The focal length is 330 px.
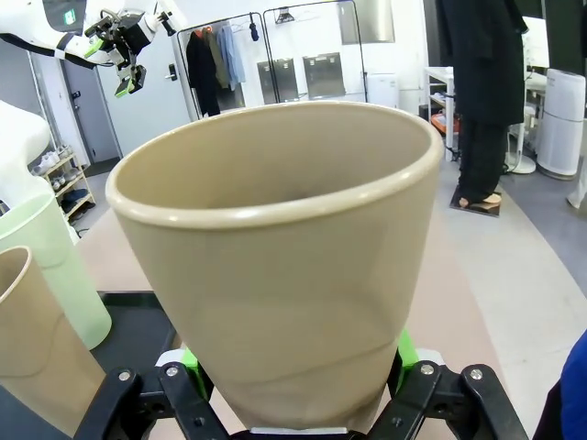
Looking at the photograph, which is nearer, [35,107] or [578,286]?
[578,286]

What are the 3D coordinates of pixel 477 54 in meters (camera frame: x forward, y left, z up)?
(1.312, -0.901, 0.873)

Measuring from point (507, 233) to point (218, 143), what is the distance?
1.988 m

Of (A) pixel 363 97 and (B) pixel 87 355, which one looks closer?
(B) pixel 87 355

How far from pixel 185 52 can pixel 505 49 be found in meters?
3.326

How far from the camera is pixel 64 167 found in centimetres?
274.1

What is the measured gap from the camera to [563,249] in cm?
143.5

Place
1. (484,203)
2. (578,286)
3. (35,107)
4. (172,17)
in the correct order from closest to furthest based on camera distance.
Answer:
(172,17) → (578,286) → (484,203) → (35,107)

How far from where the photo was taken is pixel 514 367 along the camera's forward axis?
0.998m

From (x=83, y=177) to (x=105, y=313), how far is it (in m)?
3.314

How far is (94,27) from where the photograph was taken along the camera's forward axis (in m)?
0.374

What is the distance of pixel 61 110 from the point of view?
3.616m

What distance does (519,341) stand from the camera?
1.084m

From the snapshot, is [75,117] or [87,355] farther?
[75,117]

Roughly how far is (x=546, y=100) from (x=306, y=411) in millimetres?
2869

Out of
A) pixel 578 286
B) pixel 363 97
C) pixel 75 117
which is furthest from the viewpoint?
pixel 75 117

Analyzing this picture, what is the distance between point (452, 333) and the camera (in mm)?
255

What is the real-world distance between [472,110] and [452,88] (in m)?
0.821

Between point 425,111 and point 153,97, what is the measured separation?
3.151m

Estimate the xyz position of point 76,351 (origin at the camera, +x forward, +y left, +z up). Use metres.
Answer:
(0.183, 0.151, -0.083)

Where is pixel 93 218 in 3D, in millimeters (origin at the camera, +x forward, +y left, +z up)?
(2705, 1888, 111)

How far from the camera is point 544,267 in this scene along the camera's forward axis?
1.372 m

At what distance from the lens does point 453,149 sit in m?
2.483
